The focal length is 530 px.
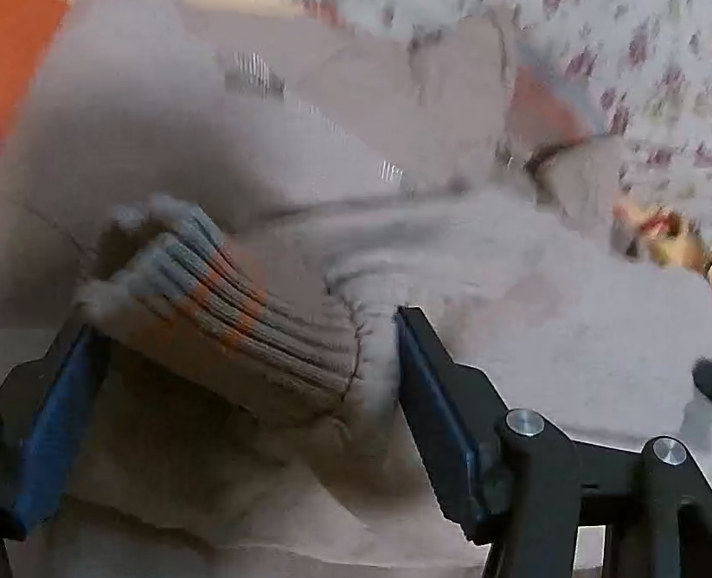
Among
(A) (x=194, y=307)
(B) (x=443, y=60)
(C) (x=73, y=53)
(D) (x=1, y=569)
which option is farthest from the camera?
(B) (x=443, y=60)

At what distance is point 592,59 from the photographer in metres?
0.329

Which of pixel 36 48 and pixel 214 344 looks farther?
pixel 36 48

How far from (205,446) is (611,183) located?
11.84 inches

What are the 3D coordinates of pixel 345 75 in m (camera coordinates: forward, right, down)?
(0.231, -0.003, -0.097)

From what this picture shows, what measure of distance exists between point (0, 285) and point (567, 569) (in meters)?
0.137

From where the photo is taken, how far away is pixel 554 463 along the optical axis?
0.078m

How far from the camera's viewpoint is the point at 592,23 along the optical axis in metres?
0.312

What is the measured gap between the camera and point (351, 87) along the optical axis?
0.756 ft

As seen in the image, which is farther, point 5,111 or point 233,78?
point 233,78

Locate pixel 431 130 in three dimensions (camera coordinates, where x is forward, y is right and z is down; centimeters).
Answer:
(25.4, 3.9, -7.6)

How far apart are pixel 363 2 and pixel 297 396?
0.794ft

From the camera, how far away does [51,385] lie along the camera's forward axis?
8.0cm

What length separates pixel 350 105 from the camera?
0.747 feet

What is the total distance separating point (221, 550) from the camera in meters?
0.133

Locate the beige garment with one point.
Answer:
(512,315)

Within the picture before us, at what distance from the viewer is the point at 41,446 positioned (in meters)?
0.071

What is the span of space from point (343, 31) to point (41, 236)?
182mm
